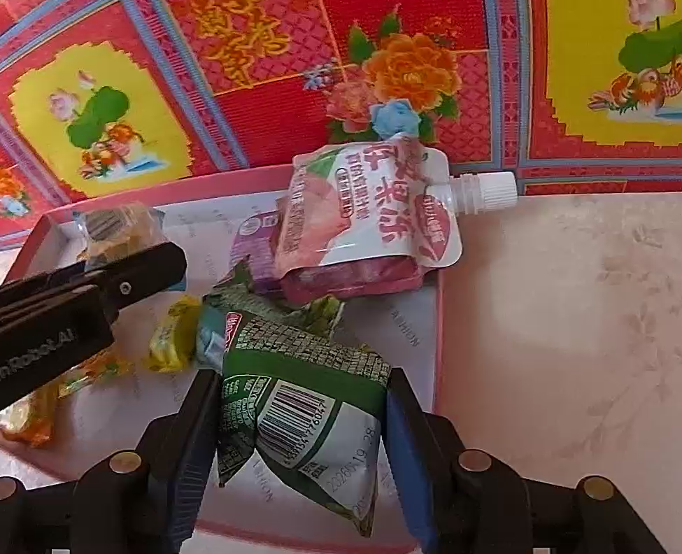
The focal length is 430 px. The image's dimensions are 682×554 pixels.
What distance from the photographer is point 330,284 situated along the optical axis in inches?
6.57

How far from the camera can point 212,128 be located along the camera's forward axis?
0.204 metres

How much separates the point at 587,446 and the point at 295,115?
19.2 centimetres

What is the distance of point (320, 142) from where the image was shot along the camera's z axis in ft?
0.683

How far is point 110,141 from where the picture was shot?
21.4cm

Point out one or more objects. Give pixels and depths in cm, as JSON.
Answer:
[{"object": "pink spout pouch", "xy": [366, 226], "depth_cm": 15.5}, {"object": "green barcoded packet", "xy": [303, 401], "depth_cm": 10.2}, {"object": "pale marbled tabletop", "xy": [617, 359], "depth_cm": 14.8}]

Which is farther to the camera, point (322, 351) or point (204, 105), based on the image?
point (204, 105)

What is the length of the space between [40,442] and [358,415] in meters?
0.184

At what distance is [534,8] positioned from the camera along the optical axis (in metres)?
0.133

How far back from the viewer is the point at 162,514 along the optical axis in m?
0.065

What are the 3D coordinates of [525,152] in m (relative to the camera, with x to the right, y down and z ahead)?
(0.094, -0.061, 0.196)

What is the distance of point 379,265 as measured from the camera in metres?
0.157

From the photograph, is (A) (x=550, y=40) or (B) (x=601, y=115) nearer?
(A) (x=550, y=40)

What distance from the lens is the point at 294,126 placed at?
0.201 meters

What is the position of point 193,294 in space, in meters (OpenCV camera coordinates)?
(-0.080, 0.010, 0.223)

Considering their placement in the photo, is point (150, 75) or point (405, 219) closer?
point (405, 219)

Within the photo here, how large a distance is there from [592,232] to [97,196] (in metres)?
0.299

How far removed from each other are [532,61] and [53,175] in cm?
29.0
